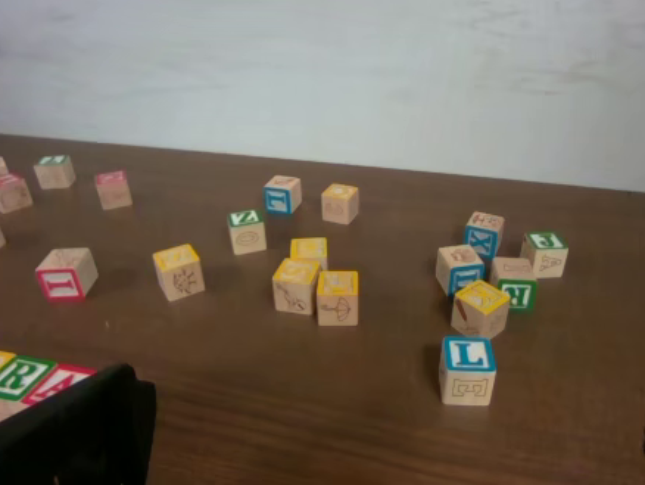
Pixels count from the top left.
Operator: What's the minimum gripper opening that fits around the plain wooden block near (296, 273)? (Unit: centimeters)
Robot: Looks like 3.3 cm.
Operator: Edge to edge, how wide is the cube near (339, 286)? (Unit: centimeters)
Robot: roughly 3.0 cm
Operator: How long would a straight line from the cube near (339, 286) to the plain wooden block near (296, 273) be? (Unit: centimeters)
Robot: Just about 3.7 cm.
